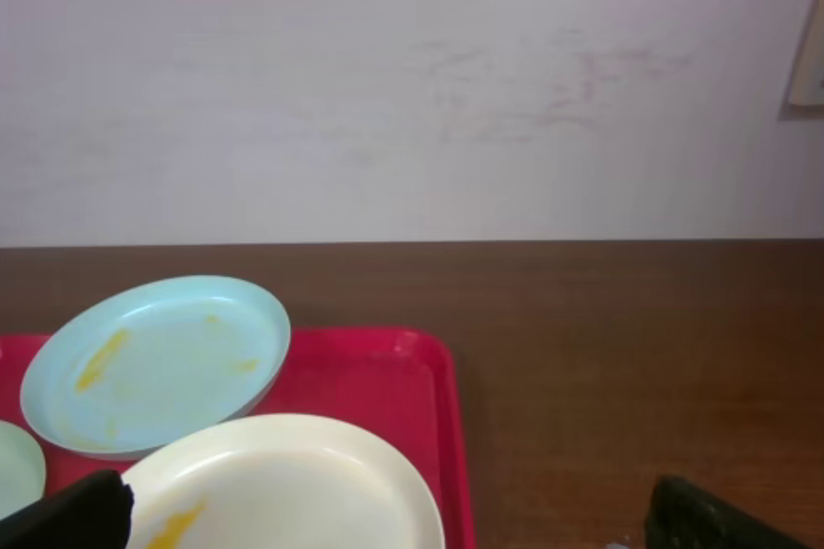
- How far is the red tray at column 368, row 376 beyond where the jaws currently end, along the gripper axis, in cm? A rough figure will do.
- 27 centimeters.
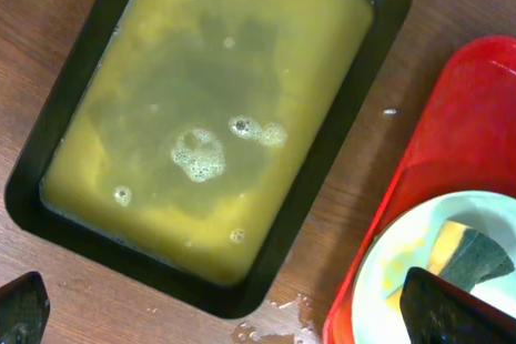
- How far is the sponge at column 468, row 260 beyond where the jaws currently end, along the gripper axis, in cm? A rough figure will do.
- 14 centimeters.
